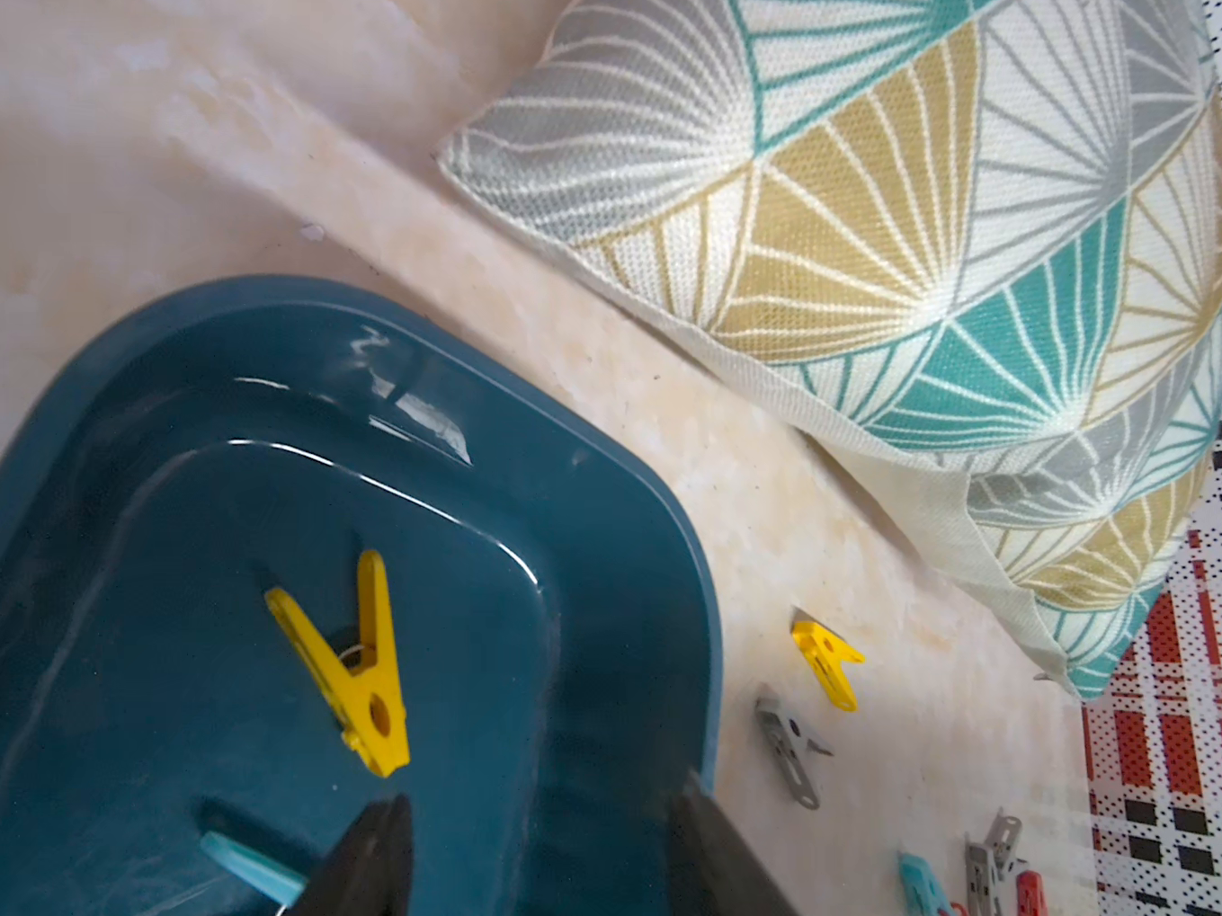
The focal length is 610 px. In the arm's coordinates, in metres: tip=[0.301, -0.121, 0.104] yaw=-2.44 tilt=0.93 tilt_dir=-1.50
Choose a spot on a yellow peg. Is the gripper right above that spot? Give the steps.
Yellow peg: at (360, 673)
Spot straight below the gripper: (333, 753)
Error right in the image ≈ 0.003 m
Error up in the image ≈ 0.020 m
Image right, in the arm's axes = (cos(yaw), sin(yaw)) = (cos(-2.44), sin(-2.44)) = (-0.764, -0.645)
Image up, in the arm's axes = (-sin(yaw), cos(yaw)) = (0.645, -0.764)
Move = error right * image right + error up * image up = 0.003 * (-0.764, -0.645) + 0.020 * (0.645, -0.764) = (0.011, -0.017) m
Target = tip + move = (0.301, -0.121) + (0.011, -0.017) = (0.312, -0.138) m
Length of the move = sqrt(0.011^2 + (-0.017)^2) = 0.02025 m
Lined up (within 0.02 m)? 0.02025 >= 0.02, so no
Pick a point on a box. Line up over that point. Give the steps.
Box: at (700, 606)
Spot straight below the gripper: (333, 753)
Error right in the image ≈ 0.081 m
Error up in the image ≈ 0.036 m
Image right, in the arm's axes = (cos(yaw), sin(yaw)) = (cos(-2.44), sin(-2.44)) = (-0.764, -0.645)
Image up, in the arm's axes = (-sin(yaw), cos(yaw)) = (0.645, -0.764)
Move = error right * image right + error up * image up = 0.081 * (-0.764, -0.645) + 0.036 * (0.645, -0.764) = (-0.039, -0.080) m
Target = tip + move = (0.301, -0.121) + (-0.039, -0.080) = (0.262, -0.201) m
Length of the move = sqrt((-0.039)^2 + (-0.080)^2) = 0.089 m
Lined up already (within 0.02 m)? 0.089 >= 0.02, so no
